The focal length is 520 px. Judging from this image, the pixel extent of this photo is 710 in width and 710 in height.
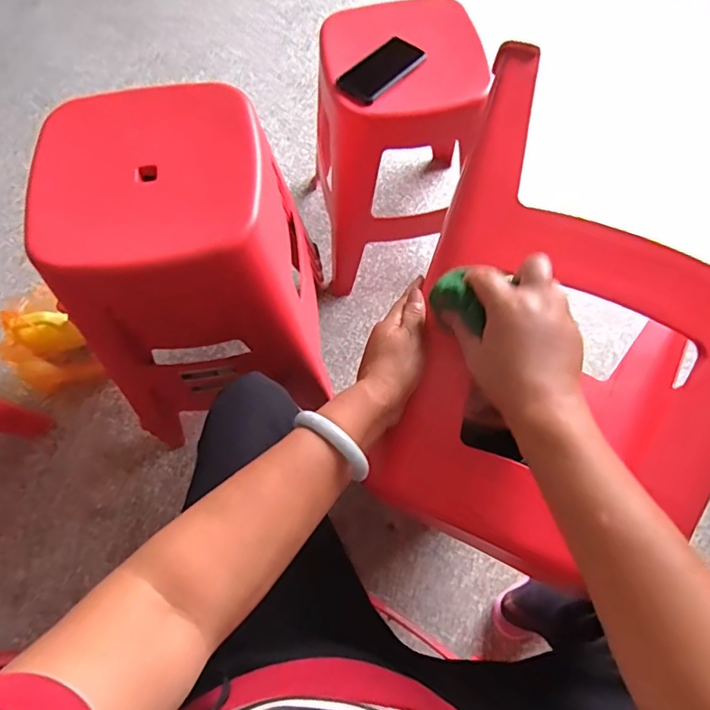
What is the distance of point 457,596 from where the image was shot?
986 mm

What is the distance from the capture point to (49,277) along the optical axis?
606mm

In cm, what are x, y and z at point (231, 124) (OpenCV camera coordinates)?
(-15.1, -28.3, 63.8)

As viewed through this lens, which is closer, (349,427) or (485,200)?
(349,427)

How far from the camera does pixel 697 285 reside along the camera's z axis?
1.519ft

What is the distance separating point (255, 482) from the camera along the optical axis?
37.1 cm

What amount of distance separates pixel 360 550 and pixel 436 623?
19.4cm

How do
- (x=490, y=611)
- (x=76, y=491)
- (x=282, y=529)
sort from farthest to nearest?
(x=76, y=491)
(x=490, y=611)
(x=282, y=529)

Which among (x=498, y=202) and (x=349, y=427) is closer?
(x=349, y=427)

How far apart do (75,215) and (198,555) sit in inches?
18.12

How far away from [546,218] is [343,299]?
0.763 meters

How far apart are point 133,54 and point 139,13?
0.216 m

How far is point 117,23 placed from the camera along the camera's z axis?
5.371ft

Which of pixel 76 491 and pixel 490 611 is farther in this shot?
pixel 76 491

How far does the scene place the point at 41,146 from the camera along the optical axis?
64.6 centimetres

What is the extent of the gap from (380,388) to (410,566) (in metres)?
0.691

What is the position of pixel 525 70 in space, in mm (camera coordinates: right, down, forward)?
(174, -291, 534)

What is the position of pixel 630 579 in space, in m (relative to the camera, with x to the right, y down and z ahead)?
(0.158, 0.129, 0.299)

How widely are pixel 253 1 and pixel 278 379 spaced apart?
4.523ft

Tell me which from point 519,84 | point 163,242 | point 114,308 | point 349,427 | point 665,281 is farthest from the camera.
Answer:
point 114,308

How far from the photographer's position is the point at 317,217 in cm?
134.3

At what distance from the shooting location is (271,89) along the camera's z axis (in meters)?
1.456

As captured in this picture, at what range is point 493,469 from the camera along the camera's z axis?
0.465 metres
